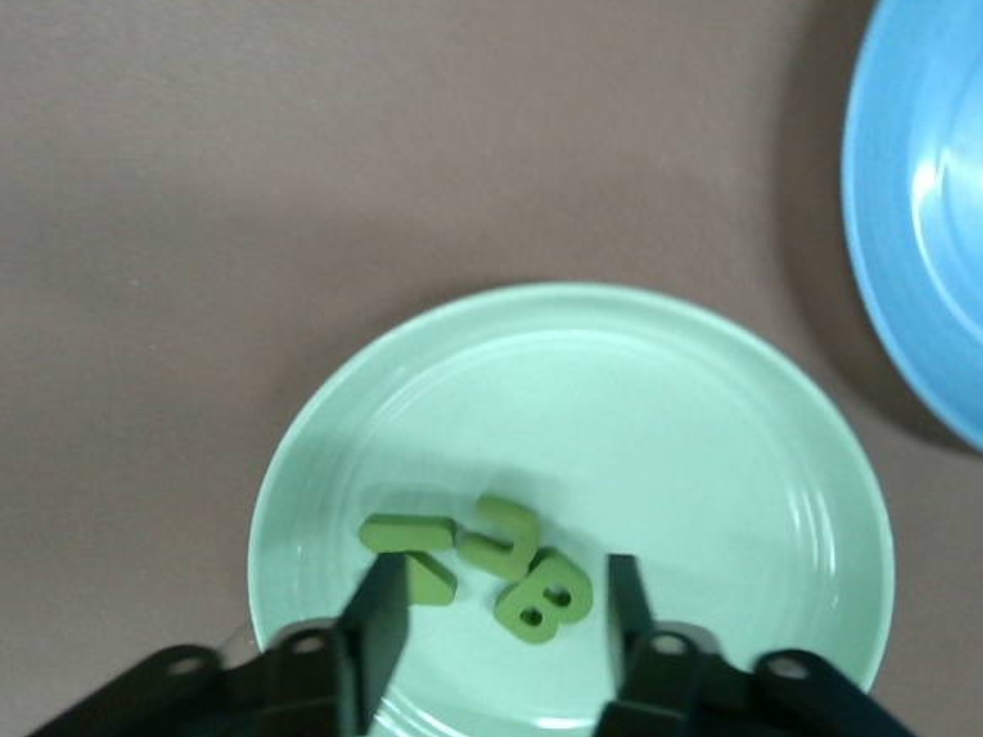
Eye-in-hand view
Q1. Moving forward 20 millimetres along where it's aimed, does the hand stay short of the green plate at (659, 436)?
A1. yes

Q2. Homework: given the wrist camera view, must the robot's hand move up or down to point directly at the green plate?
A2. up

Q3. does the gripper need to shift left to line up with the green plate
A3. no

